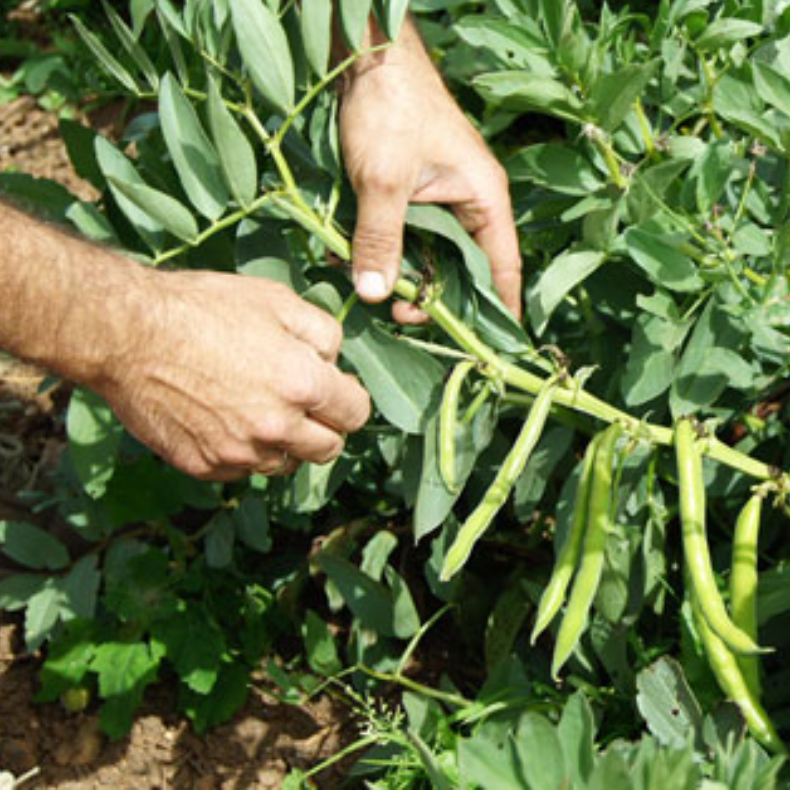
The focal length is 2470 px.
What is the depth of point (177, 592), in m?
1.610
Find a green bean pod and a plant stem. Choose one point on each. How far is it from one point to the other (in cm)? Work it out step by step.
Green bean pod: at (589, 547), depth ≈ 126.0 cm
Plant stem: at (524, 376), depth ≈ 130.0 cm
Gap in the image plane ≈ 9.3 cm
Depth gap = 130.0 - 126.0 = 4.0 cm
Distance = √(gap in the image plane² + depth gap²) = √(9.3² + 4.0²) = 10.1 cm
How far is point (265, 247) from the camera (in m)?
1.322
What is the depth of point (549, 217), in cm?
144.0
